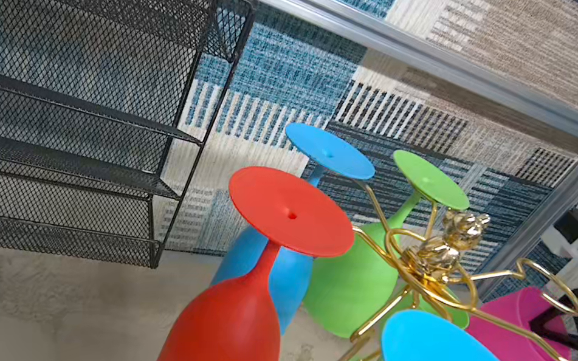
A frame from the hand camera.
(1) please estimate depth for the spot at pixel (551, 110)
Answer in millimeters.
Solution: 685 millimeters
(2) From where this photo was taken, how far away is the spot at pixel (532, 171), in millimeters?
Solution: 856 millimeters
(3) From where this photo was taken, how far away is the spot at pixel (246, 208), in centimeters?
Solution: 21.2 centimeters
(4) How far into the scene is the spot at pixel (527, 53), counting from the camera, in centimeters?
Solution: 67.7 centimeters
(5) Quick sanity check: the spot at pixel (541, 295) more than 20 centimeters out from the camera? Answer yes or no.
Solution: yes
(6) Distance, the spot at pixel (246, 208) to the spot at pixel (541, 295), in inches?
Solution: 18.7 inches
